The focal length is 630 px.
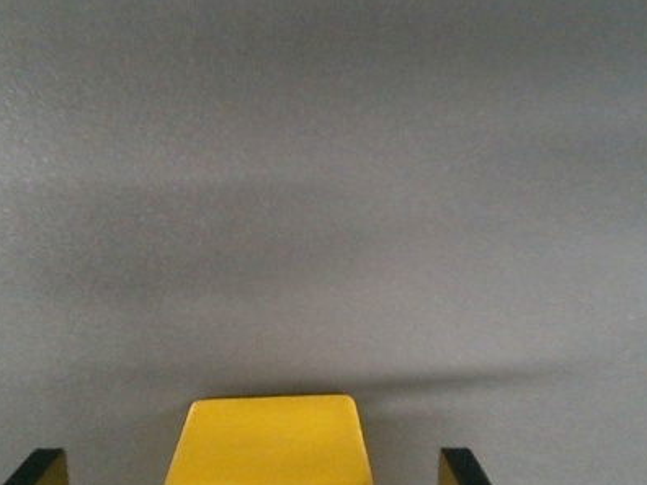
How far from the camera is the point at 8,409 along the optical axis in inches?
7.44

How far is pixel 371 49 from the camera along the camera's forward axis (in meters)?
0.18

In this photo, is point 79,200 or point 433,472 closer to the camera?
point 79,200

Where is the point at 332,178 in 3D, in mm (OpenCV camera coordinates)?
(2, -18, 182)

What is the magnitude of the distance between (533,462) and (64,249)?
0.16m

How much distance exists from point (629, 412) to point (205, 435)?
13.1cm

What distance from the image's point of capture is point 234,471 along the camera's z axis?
0.491 feet

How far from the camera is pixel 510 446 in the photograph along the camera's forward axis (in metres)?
0.20

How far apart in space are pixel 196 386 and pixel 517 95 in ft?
0.42

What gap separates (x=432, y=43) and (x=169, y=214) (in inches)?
3.48

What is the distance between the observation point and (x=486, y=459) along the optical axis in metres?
0.20

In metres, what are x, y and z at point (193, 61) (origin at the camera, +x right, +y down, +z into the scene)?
(-0.036, -0.050, 0.174)

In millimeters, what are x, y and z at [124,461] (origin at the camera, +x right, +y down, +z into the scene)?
(-63, 69, 195)

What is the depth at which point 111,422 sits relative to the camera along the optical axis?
0.19m

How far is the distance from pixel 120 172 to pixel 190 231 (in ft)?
0.09

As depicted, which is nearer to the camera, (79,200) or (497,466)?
(79,200)

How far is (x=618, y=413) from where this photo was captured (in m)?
0.20

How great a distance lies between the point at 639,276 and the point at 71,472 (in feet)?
0.61

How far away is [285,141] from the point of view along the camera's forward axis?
18.0 centimetres

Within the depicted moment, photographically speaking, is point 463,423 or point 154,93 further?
point 463,423

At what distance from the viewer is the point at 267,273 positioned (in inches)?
7.34
